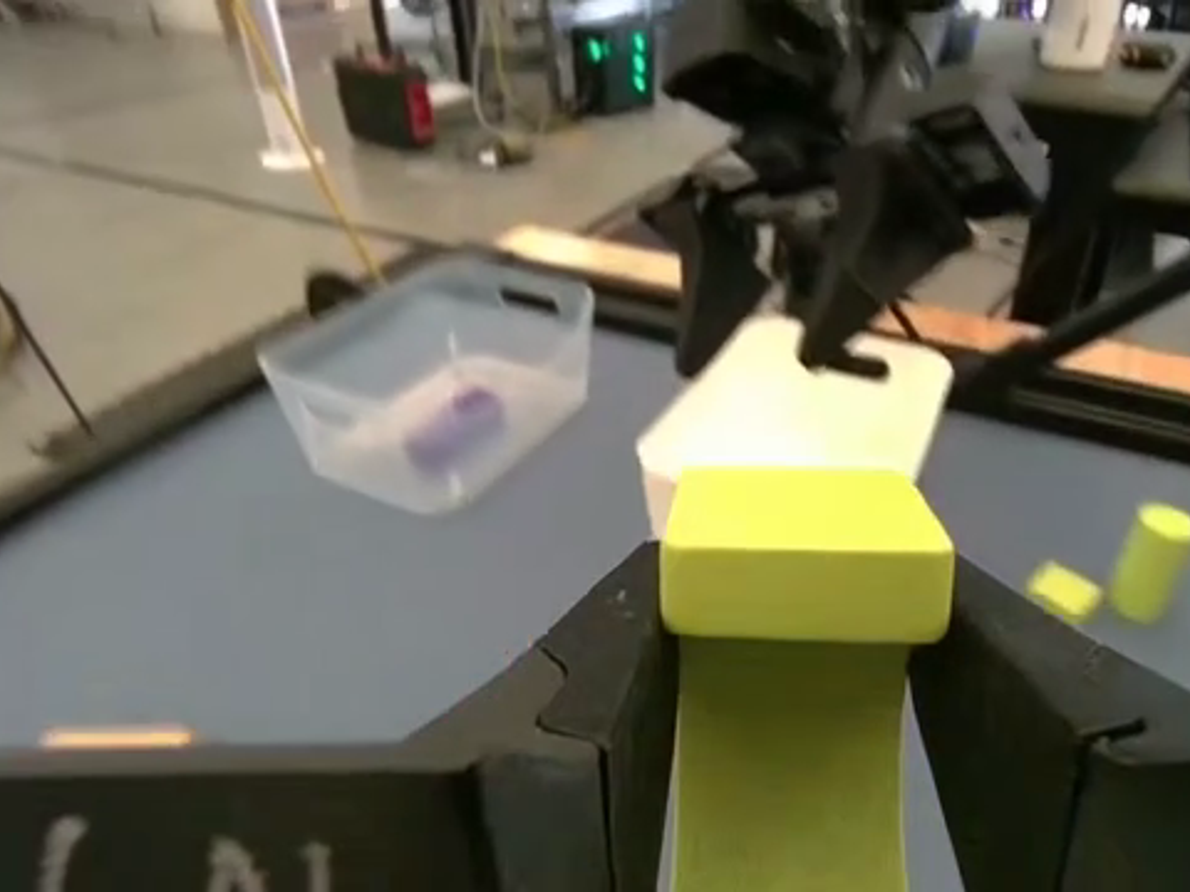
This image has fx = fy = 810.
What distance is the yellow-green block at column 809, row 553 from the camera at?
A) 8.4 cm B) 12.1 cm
A
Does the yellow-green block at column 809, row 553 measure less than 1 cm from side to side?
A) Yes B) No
B
